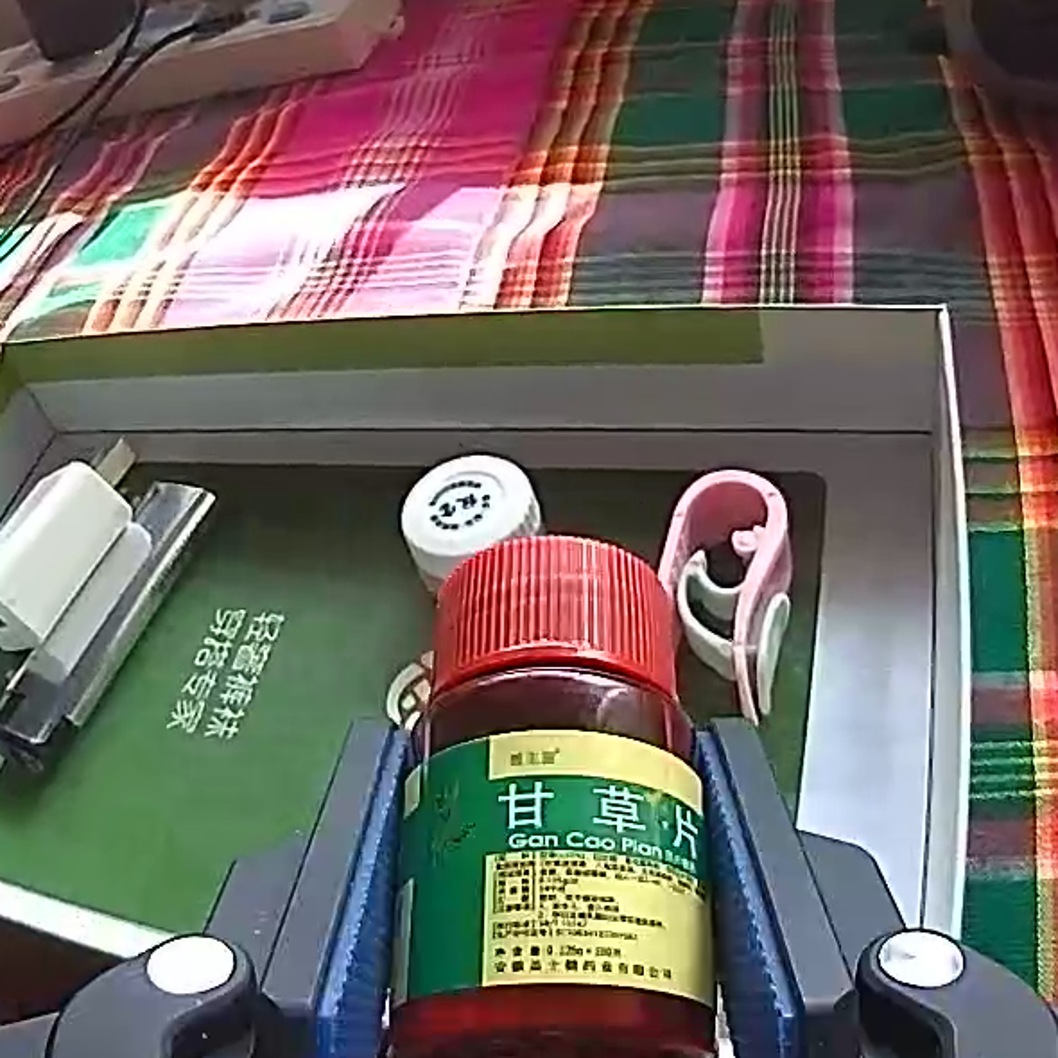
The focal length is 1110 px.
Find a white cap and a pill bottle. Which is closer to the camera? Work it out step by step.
White cap: at (461, 508), depth ≈ 21.8 cm
Pill bottle: at (551, 969), depth ≈ 8.7 cm
Depths: 8.7 < 21.8
Answer: pill bottle
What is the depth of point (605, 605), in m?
0.116
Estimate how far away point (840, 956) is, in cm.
8.0
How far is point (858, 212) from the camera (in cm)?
29.5
